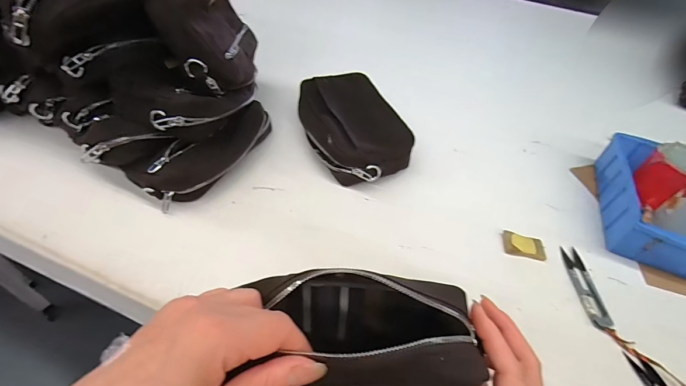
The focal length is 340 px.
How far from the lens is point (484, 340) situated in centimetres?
23.1

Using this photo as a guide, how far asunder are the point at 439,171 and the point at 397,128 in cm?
9.4

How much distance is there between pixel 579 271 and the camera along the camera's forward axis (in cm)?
40.4

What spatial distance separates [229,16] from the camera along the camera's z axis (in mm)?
505

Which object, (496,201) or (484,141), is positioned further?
(484,141)

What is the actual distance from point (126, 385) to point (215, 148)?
0.34m

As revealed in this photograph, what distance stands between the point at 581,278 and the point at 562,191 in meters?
0.15

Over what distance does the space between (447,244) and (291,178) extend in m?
0.22

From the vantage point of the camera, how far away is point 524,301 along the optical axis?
0.38 meters

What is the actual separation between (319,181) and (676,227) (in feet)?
1.50

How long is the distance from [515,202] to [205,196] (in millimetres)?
417

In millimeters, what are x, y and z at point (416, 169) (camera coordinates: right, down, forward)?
(109, -35, 500)

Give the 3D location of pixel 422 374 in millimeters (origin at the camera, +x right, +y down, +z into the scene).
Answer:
(48, 109, 204)

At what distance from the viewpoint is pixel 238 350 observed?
165 mm

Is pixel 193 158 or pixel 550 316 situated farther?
pixel 193 158

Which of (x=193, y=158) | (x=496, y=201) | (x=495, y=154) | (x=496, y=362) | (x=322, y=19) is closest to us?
(x=496, y=362)

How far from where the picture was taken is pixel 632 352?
0.34 metres

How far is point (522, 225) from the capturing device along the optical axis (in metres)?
0.45

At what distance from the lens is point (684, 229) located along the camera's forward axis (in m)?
0.42

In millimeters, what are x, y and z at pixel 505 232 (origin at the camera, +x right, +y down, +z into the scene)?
(204, 50, 428)

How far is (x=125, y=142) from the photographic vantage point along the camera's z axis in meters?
0.40

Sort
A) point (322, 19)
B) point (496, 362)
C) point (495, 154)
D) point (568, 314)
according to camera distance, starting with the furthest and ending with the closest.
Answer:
point (322, 19) > point (495, 154) > point (568, 314) > point (496, 362)

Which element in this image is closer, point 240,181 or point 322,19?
point 240,181
